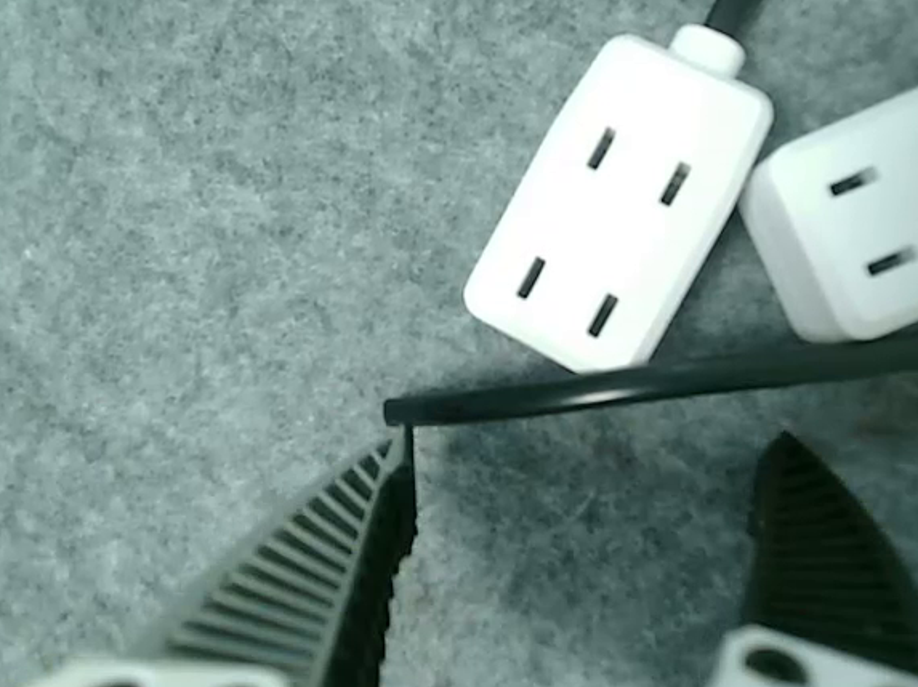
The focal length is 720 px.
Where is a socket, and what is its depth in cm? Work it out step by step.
Position in the image: (617, 204)
Edge pixels: (540, 351), (716, 32)
Span in pixels = sqrt((716 - 540)^2 + (351 - 32)^2) = 364 px
Real span: about 5.6 cm
Depth = focal length * real span / span in pixels = 720 * 5.6 / 364 = 11.1 cm
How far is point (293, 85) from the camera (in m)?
0.136
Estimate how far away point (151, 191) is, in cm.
14.1
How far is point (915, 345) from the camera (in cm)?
9.8
